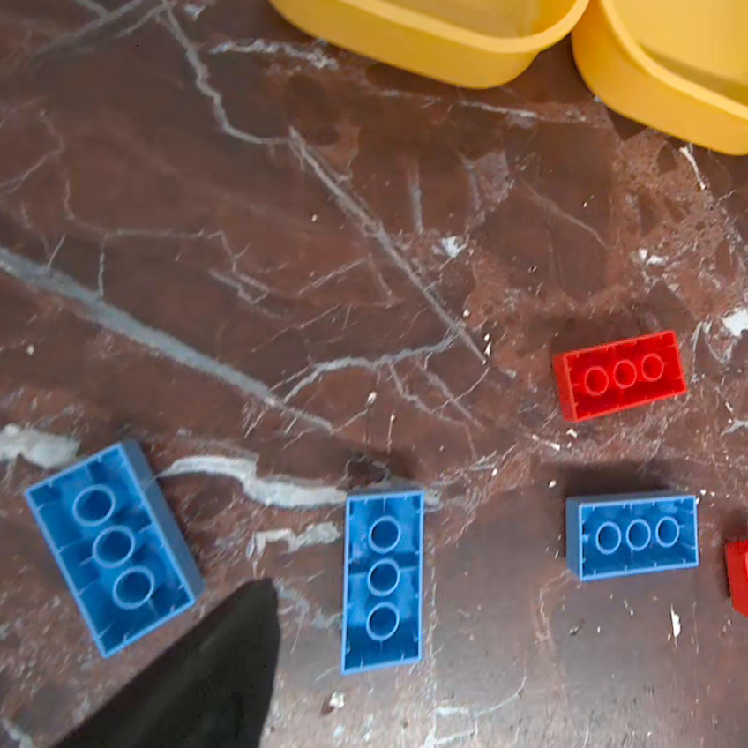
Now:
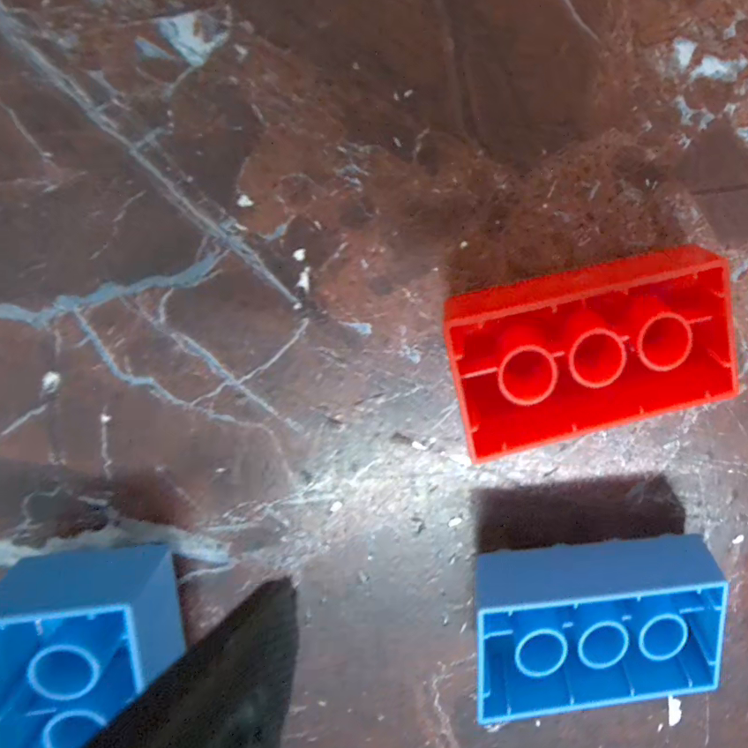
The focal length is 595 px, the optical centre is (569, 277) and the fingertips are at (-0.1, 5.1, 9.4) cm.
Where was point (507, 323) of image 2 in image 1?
[586, 355]
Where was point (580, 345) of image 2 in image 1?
[617, 367]
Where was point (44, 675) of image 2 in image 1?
[375, 536]
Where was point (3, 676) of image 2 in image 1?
[359, 535]
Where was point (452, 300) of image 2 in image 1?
[553, 358]
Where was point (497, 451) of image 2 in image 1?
[585, 416]
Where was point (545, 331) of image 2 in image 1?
[601, 360]
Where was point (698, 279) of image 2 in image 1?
[662, 338]
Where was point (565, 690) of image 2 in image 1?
[622, 561]
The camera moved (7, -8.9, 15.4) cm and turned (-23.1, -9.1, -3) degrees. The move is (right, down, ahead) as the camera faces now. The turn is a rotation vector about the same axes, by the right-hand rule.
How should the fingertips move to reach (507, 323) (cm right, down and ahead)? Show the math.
Match in image 1: (586, 355)
Lens distortion: small
Corrected for the turn = (586, 355) rotated by (23.1, 9.1, 3) degrees = (687, 113)
Disparity in y = 113 − 323 = -210 px
Pixels from centre = 113 − 277 = -164 px
Depth = (focal length × move down − pixels from centre × move ahead) / disparity = (595 × (-8.9) − (-164) × 15.4) / (-210) = (-5295.5 − (-2525.6)) / (-210) = -2769.9 / (-210) = 13.2 cm
Right of the camera = (x − centre x) × depth / focal length = (507 − 569) × 13.2 / 595 = -1.4 cm
Down from the camera = (y − centre y) × depth / focal length = (323 − 277) × 13.2 / 595 = 1.0 cm
From the fingertips = (right, down, depth) − fingertips = (-1.4, 1.0, 13.2) − (-0.1, 5.1, 9.4) = (-1.3, -4.1, 3.8) cm
Is that point where the fingertips would close? no
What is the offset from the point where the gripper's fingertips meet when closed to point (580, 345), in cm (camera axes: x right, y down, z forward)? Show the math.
Match in image 1: (617, 367)
Lens distortion: small
Corrected for the turn = (617, 367) rotated by (23.1, 9.1, 3) degrees = (719, 127)
Disparity in y = 127 − 345 = -218 px
Pixels from centre = 127 − 277 = -150 px
Depth = (focal length × move down − pixels from centre × move ahead) / disparity = (595 × (-8.9) − (-150) × 15.4) / (-218) = (-5295.5 − (-2310)) / (-218) = -2985.5 / (-218) = 13.7 cm
Right of the camera = (x − centre x) × depth / focal length = (580 − 569) × 13.7 / 595 = 0.3 cm
Down from the camera = (y − centre y) × depth / focal length = (345 − 277) × 13.7 / 595 = 1.6 cm
From the fingertips = (right, down, depth) − fingertips = (0.3, 1.6, 13.7) − (-0.1, 5.1, 9.4) = (0.4, -3.5, 4.3) cm
Is that point where the fingertips would close? no
